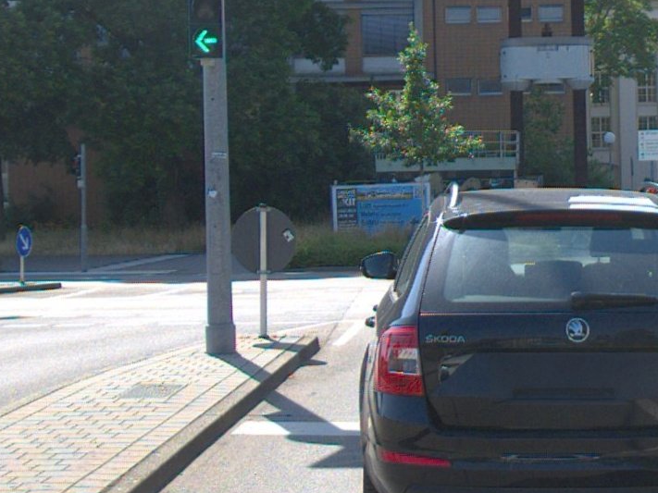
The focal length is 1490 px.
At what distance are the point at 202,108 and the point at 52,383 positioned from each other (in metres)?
39.7

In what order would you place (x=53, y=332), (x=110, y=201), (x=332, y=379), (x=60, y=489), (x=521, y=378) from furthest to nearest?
1. (x=110, y=201)
2. (x=53, y=332)
3. (x=332, y=379)
4. (x=60, y=489)
5. (x=521, y=378)

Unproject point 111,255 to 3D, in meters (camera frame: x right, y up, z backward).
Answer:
(-7.03, -0.25, -50.51)

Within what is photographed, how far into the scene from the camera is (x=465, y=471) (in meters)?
5.56

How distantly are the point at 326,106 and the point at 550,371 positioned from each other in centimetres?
5642

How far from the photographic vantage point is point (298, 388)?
448 inches

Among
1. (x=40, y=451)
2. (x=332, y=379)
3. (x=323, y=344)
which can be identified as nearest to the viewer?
(x=40, y=451)

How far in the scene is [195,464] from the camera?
324 inches

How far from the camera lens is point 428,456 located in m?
5.56

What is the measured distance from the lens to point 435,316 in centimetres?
566

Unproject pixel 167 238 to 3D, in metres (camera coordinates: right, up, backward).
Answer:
(-5.67, 0.29, -54.78)

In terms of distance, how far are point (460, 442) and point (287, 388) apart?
19.4 ft

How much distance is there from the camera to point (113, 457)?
7951mm

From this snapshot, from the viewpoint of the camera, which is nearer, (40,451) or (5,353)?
(40,451)

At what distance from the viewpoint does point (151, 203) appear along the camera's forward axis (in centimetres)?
6320

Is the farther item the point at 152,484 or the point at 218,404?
the point at 218,404

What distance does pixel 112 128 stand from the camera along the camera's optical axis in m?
51.0

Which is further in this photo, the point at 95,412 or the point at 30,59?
the point at 30,59

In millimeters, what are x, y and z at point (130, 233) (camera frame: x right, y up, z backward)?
(-6856, 451, -53673)

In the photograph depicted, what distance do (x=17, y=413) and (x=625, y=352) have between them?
5086mm

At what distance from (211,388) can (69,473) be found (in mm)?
2961

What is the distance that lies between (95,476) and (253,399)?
2.89 metres

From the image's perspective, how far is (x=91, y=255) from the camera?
5079 centimetres
